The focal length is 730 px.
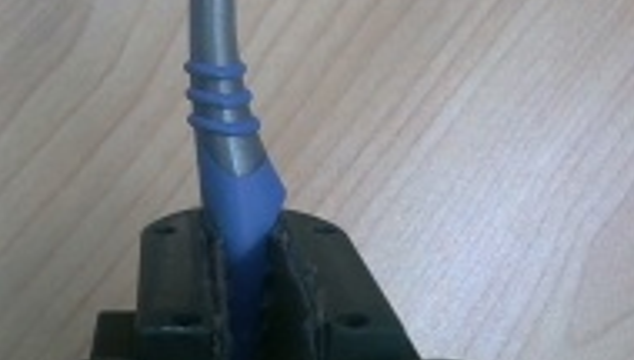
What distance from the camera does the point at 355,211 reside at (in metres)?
0.164

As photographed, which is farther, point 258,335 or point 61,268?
point 61,268

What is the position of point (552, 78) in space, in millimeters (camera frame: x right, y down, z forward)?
(51, -22, 180)

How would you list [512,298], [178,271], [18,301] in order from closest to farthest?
1. [178,271]
2. [18,301]
3. [512,298]

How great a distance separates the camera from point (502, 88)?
0.581 ft

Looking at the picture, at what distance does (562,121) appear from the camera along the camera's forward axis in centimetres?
17.9

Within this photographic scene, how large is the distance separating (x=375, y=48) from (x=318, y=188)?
3.5cm

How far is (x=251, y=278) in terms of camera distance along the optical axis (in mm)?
103

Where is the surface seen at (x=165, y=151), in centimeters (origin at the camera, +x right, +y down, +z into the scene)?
(-3.3, -0.6, 15.7)

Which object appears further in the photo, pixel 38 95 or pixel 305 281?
pixel 38 95

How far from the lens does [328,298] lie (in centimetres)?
8.5

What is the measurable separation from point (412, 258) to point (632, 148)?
0.057 m

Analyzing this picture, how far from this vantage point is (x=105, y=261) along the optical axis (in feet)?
0.491

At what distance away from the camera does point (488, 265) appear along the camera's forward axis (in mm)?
169

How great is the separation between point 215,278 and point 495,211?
9.6cm

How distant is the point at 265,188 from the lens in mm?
102

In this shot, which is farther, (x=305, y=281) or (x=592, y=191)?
(x=592, y=191)

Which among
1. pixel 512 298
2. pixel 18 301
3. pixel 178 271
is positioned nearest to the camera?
pixel 178 271

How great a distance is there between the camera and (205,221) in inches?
4.12

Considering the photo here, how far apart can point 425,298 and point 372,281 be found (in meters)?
0.078

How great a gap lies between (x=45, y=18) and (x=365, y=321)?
11.1 centimetres

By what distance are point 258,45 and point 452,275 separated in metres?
0.066

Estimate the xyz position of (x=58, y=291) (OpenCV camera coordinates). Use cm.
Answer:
(-5.5, 2.4, 14.6)
